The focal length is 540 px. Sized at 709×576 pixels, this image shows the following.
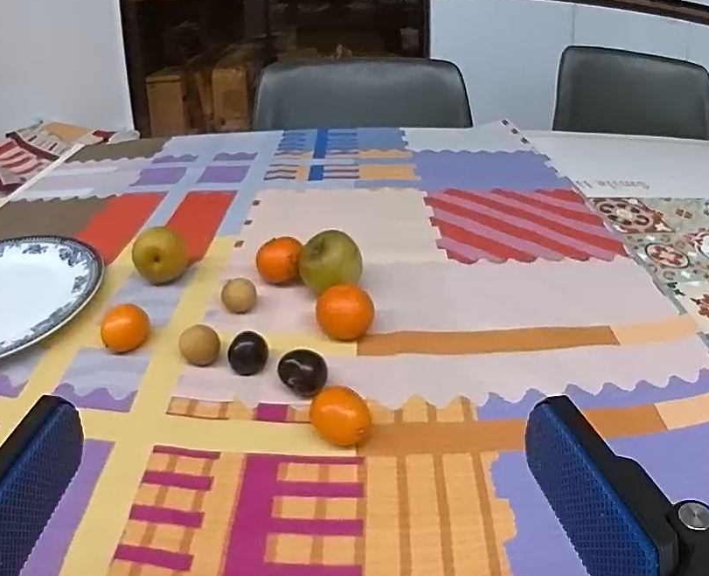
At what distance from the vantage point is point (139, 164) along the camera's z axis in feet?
2.373

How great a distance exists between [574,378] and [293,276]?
22.9 cm

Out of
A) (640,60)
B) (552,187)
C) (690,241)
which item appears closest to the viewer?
(690,241)

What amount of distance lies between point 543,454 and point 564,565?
169mm

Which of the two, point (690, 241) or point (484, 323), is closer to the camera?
point (484, 323)

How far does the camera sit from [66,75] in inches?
63.95

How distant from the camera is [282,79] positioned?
87.2 cm

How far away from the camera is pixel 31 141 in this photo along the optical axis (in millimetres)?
1532

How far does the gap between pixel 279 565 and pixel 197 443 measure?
95 mm

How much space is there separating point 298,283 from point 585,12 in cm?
122.3

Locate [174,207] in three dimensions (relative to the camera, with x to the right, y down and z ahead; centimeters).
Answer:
(-20.4, -9.0, 58.3)

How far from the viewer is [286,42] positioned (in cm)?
138.9

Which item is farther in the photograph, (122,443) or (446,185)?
(446,185)

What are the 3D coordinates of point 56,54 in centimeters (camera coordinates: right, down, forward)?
(-105.6, -82.2, 157.8)

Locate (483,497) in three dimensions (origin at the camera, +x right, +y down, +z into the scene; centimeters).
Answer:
(6.9, 11.0, 26.3)

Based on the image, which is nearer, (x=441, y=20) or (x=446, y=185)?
(x=446, y=185)

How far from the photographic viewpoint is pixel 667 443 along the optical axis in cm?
28.2

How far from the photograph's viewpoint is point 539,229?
0.528m

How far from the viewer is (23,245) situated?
1.568ft

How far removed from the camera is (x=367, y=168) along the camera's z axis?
68.6 cm

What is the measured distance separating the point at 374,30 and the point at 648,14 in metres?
0.792

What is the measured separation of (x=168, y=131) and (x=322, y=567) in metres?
1.532

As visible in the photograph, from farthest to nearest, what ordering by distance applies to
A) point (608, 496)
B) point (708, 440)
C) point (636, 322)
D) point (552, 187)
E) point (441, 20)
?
1. point (441, 20)
2. point (552, 187)
3. point (636, 322)
4. point (708, 440)
5. point (608, 496)
